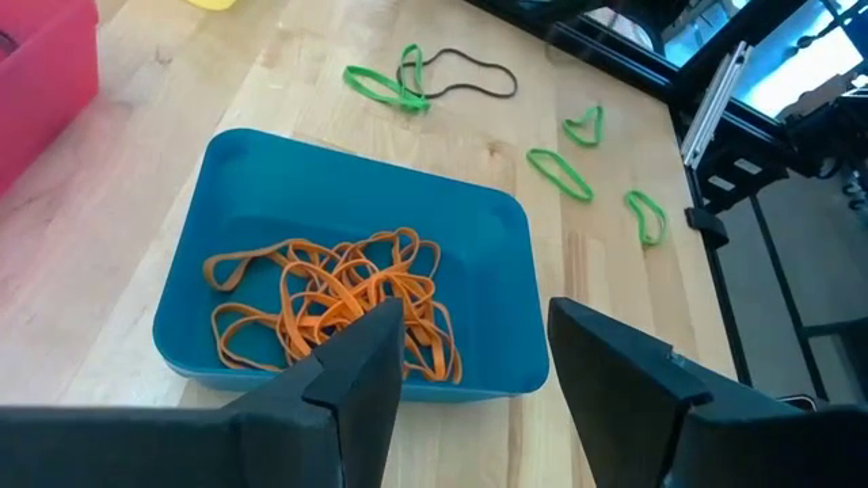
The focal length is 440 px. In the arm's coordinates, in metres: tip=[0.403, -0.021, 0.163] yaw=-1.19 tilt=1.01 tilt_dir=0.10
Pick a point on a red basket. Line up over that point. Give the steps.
Red basket: pixel (49, 82)
Where the gripper would land: (332, 444)
Offset right in the picture ~ -0.180 m
Offset up in the picture ~ 0.153 m
Picture right, in the arm's axes = (cos(yaw), sin(yaw)) = (cos(-1.19), sin(-1.19)) = (0.372, -0.928)
Picture up, in the arm's axes = (-sin(yaw), cos(yaw)) = (0.928, 0.372)
Move = offset right * picture right + offset up * picture up = -0.180 * (0.372, -0.928) + 0.153 * (0.928, 0.372) = (0.075, 0.224) m
New position = tip + move = (0.403, -0.021) + (0.075, 0.224) = (0.478, 0.203) m
Length of the move = sqrt(0.075**2 + 0.224**2) = 0.236 m
Lined up before the move (within 0.02 m)? 0.236 >= 0.02, so no
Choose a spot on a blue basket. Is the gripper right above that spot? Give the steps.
Blue basket: pixel (285, 189)
Where the gripper would land: (332, 444)
Offset right in the picture ~ -0.054 m
Offset up in the picture ~ 0.131 m
Picture right, in the arm's axes = (cos(yaw), sin(yaw)) = (cos(-1.19), sin(-1.19)) = (0.372, -0.928)
Picture up, in the arm's axes = (-sin(yaw), cos(yaw)) = (0.928, 0.372)
Move = offset right * picture right + offset up * picture up = -0.054 * (0.372, -0.928) + 0.131 * (0.928, 0.372) = (0.101, 0.099) m
New position = tip + move = (0.403, -0.021) + (0.101, 0.099) = (0.504, 0.078) m
Length of the move = sqrt(0.101**2 + 0.099**2) = 0.141 m
Lined up (within 0.02 m)? 0.141 >= 0.02, so no
